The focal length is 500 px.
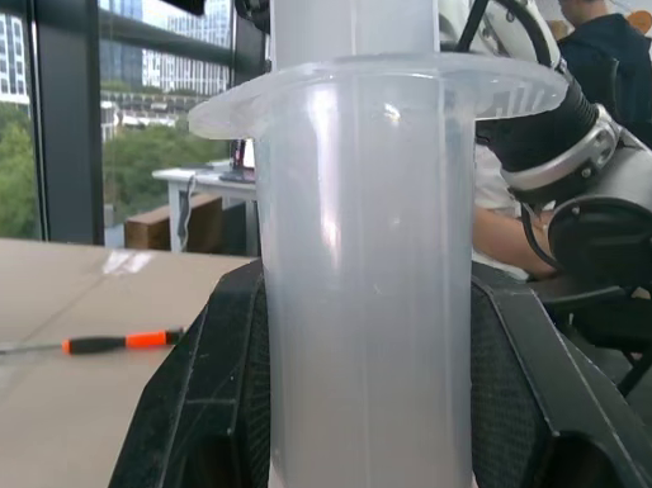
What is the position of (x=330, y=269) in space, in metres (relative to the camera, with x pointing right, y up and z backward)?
(0.001, -0.004, -0.078)

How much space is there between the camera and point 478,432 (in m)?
0.078

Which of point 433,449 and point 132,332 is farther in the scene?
point 132,332

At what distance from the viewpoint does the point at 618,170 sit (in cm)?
29.9

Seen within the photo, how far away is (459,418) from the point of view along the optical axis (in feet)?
0.263

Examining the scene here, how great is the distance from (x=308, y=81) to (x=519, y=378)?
0.169 feet

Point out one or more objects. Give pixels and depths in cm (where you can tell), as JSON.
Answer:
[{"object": "person", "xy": [596, 41]}, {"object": "syringe barrel", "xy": [350, 307], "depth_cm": 7.7}]

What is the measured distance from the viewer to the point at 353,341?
0.254ft

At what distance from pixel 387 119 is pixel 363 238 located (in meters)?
0.018

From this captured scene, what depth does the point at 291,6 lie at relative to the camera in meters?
0.088

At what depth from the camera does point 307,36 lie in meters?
0.086

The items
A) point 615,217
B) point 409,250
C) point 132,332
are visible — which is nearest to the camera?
point 409,250

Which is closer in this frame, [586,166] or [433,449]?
[433,449]

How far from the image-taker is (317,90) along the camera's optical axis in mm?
76

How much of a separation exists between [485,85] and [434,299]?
34 mm

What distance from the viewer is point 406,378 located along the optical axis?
0.253 ft

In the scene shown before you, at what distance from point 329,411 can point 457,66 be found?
56 mm

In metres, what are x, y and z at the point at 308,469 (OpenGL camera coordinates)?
(-0.003, -0.038, -0.083)
